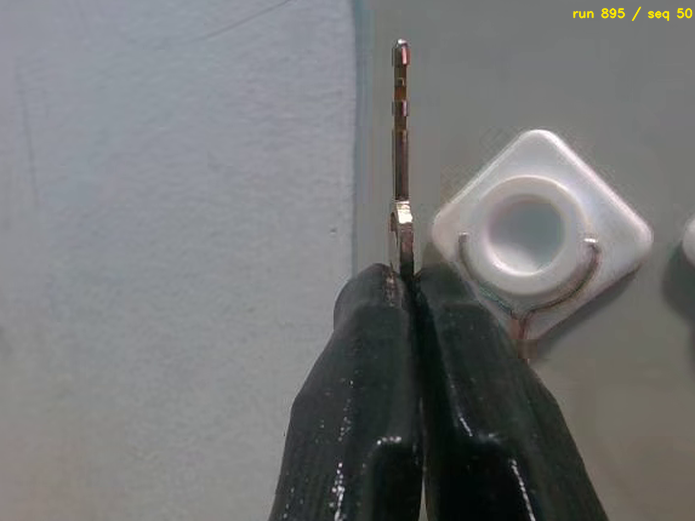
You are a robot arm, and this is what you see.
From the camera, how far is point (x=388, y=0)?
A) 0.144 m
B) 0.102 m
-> A
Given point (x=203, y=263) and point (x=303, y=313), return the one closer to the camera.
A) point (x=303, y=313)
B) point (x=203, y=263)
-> A
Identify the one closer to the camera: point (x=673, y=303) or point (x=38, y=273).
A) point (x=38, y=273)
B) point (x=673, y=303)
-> B
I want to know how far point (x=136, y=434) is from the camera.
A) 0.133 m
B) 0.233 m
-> B
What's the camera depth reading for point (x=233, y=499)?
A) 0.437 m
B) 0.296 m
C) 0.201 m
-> C
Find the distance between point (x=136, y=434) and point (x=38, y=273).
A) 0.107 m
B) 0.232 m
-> A
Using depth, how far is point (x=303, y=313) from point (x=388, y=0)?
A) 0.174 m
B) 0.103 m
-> B
